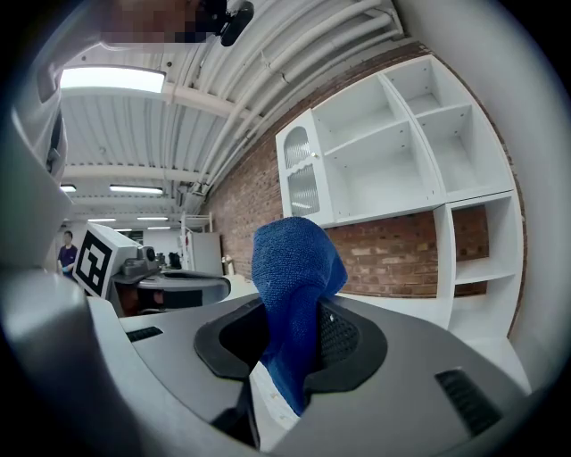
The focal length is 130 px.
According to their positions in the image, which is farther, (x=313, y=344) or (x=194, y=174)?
(x=194, y=174)

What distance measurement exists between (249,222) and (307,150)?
4.069 feet

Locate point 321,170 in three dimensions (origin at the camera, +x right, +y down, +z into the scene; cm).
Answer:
(13.2, -25.2, 56.6)

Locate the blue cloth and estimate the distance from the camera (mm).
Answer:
(294, 258), 93 mm

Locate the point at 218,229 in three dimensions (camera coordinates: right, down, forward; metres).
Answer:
(-1.516, 0.062, 2.576)

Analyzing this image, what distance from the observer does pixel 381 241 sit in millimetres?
672

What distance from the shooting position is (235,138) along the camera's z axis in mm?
1422

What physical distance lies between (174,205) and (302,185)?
198.73 inches

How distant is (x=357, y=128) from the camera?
25.62 inches

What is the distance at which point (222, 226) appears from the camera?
2368 millimetres

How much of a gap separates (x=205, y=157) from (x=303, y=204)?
2.582 m

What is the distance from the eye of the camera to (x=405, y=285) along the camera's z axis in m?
0.567

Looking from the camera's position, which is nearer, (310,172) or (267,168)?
(310,172)

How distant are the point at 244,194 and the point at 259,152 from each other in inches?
22.69

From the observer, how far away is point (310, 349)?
0.247 feet

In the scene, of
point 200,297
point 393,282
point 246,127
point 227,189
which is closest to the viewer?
point 200,297

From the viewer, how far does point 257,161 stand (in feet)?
5.024

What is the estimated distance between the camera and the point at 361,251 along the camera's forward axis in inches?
29.50
